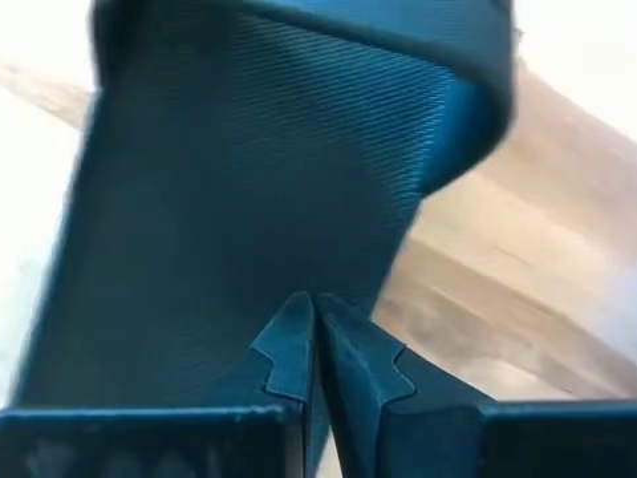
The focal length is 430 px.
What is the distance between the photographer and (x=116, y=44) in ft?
0.391

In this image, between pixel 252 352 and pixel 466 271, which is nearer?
pixel 252 352

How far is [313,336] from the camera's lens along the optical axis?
86 millimetres

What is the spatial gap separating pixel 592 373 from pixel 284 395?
0.444 feet

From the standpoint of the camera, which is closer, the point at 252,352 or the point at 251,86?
the point at 252,352

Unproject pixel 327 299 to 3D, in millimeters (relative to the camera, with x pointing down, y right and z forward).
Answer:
(14, 2, 102)

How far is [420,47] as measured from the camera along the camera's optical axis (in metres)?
0.113

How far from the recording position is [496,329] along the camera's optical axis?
14.7 cm

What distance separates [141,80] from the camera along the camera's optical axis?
12.2 cm

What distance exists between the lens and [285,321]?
8.8 cm

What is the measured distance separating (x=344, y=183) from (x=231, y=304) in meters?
0.047

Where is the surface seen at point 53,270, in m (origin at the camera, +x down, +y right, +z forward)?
(0.009, -0.077, 0.119)

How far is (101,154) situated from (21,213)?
0.030 m

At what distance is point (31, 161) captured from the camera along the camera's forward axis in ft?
0.403

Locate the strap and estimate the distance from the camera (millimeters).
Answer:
[299,33], 119 millimeters

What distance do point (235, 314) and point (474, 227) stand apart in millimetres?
84

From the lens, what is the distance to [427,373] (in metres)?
0.068

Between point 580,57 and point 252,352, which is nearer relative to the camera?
point 252,352
